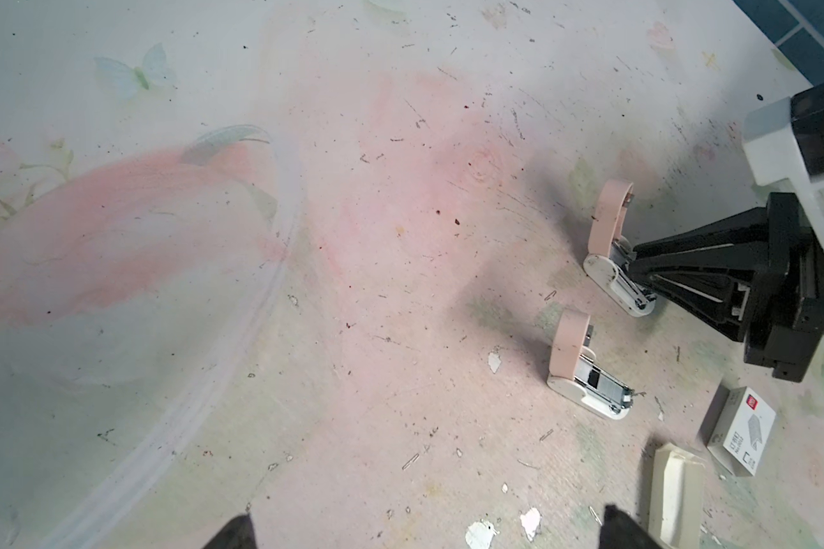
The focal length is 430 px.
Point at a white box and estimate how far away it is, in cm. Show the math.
Position in the image: (745, 421)
Edge pixels: (727, 468), (758, 394)
Apparent size = sqrt((758 - 727)^2 + (468 - 394)^2) = 80 px
Actual size: about 6.0 cm
Distance from the camera = focal length * actual size / apparent size = 430 * 6.0 / 80 = 32.2 cm
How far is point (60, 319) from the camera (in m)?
0.225
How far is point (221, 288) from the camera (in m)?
0.254
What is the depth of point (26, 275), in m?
0.226
